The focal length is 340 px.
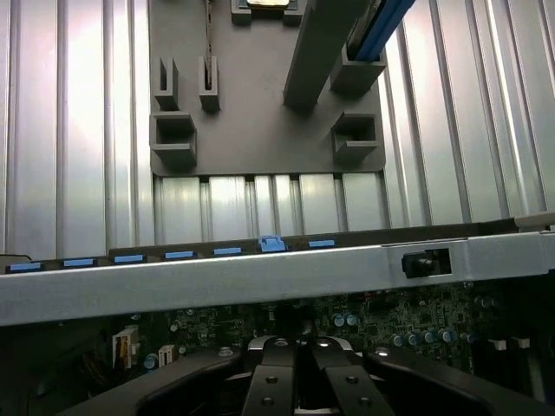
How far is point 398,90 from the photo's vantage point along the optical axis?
0.33 meters

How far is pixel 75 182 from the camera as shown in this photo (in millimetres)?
291

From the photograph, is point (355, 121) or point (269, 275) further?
point (355, 121)

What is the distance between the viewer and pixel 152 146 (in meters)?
0.26

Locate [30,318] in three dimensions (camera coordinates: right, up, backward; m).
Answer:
(-0.084, -0.036, -0.116)

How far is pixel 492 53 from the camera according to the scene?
35.0cm

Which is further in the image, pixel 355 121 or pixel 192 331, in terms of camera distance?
pixel 355 121

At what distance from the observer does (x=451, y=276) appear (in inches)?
5.21

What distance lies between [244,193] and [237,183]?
0.037 feet

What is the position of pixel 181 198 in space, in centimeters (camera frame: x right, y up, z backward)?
(-8.3, 1.2, -29.8)

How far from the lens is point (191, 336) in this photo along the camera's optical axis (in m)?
0.26

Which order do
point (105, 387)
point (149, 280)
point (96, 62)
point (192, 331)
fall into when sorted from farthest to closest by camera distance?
1. point (96, 62)
2. point (192, 331)
3. point (105, 387)
4. point (149, 280)

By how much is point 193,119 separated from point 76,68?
11.8 cm

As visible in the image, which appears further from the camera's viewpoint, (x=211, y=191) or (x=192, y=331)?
(x=211, y=191)

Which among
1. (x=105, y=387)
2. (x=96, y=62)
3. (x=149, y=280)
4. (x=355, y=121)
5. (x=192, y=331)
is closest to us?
(x=149, y=280)

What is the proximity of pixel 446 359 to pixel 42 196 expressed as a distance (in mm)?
362

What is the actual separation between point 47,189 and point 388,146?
30.7 cm

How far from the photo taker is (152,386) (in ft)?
0.28

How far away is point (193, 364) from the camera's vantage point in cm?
9.8

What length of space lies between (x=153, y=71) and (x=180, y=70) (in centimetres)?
3.1

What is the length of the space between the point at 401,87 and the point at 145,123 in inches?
9.71

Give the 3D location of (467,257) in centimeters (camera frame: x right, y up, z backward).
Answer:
(7.5, -1.8, -13.3)

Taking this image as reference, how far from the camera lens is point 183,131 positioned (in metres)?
0.28
